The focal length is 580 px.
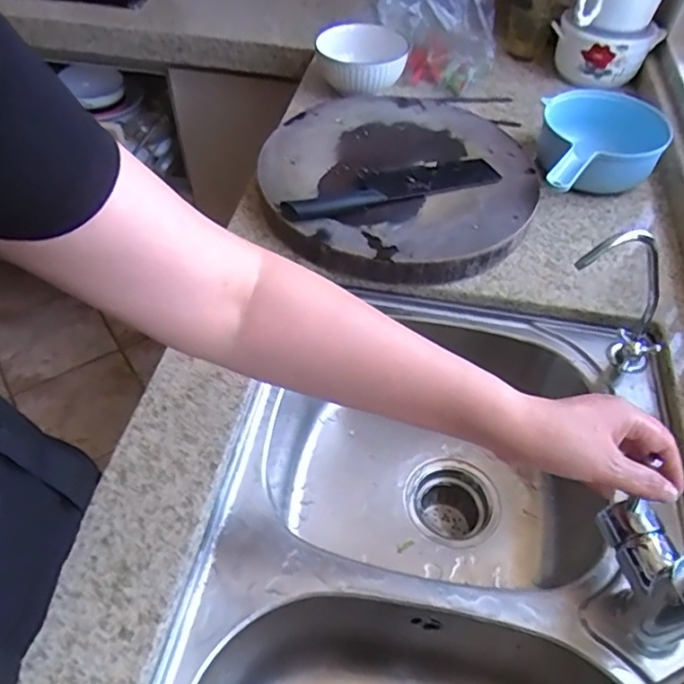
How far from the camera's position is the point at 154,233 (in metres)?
0.301

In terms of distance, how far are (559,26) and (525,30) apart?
86 mm

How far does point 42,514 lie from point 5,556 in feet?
0.150

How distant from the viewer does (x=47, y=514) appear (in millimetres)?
407

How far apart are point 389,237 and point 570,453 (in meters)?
0.370

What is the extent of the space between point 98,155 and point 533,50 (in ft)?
3.281

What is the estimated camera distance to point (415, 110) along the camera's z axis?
857 millimetres

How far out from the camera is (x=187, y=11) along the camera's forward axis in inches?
60.66

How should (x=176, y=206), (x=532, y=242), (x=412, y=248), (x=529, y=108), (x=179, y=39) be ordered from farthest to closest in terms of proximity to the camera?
(x=179, y=39) > (x=529, y=108) > (x=532, y=242) > (x=412, y=248) > (x=176, y=206)

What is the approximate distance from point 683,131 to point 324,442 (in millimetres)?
671

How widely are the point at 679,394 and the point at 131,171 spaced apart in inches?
22.64

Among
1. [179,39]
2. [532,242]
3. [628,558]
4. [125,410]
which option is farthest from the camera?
[125,410]

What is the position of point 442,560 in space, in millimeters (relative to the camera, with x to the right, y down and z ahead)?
(115, 251, 662)

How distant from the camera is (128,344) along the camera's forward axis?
175.3cm

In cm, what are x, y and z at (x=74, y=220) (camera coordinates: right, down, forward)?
(-12.8, -5.8, 27.6)

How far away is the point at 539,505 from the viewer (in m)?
0.706

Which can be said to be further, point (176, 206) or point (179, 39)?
point (179, 39)

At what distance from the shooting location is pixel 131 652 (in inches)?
16.88

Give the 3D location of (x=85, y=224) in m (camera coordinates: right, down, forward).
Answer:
(-0.124, -0.057, 0.279)

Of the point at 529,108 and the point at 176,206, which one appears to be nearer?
the point at 176,206

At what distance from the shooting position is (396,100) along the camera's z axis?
87.5cm

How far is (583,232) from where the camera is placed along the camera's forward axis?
0.758 m
